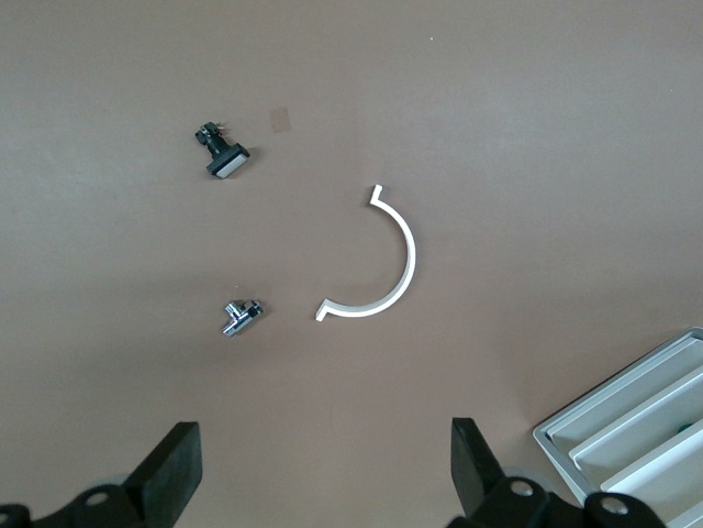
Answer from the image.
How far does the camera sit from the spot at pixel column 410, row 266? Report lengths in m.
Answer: Around 0.565 m.
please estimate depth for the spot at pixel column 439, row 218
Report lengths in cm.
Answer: It's 57.1 cm away.
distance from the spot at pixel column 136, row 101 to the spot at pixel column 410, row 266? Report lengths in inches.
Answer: Just about 16.0 in.
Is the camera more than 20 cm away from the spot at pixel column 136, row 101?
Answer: yes
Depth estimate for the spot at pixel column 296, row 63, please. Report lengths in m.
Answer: 0.532 m or so.
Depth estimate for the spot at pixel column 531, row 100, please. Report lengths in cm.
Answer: The spot at pixel column 531, row 100 sits about 55.1 cm away.
